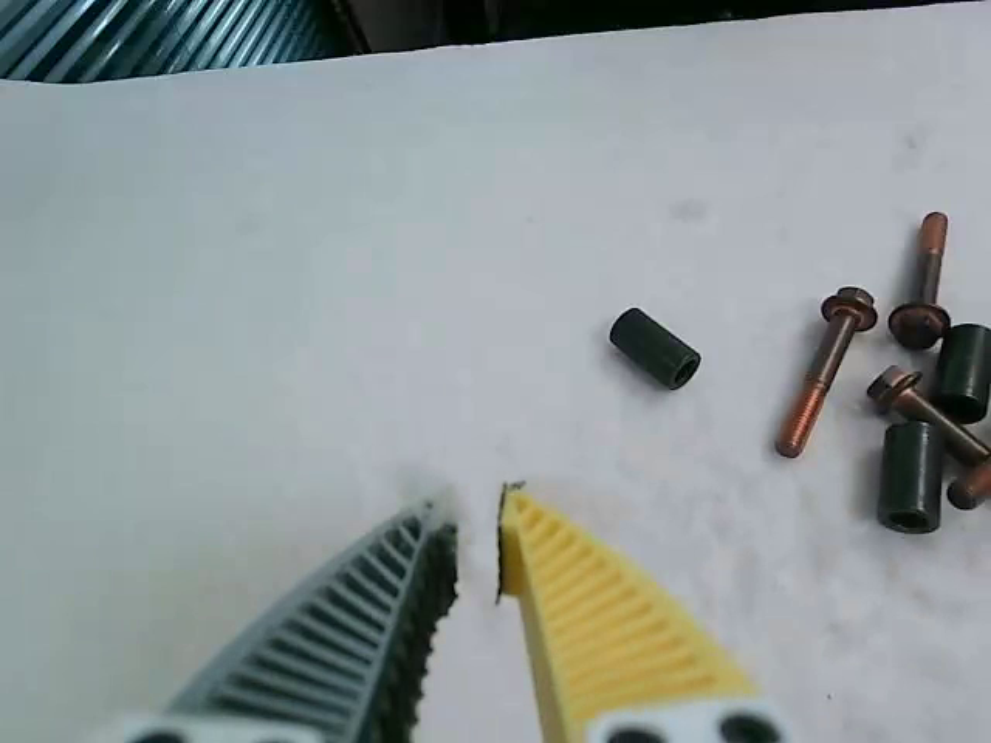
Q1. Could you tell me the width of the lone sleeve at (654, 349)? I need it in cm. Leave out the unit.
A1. 2.0

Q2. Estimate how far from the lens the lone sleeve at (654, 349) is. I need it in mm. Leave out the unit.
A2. 281

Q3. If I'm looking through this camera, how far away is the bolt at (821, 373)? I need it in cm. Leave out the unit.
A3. 26.9

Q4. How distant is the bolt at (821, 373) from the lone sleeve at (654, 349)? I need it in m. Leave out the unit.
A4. 0.063

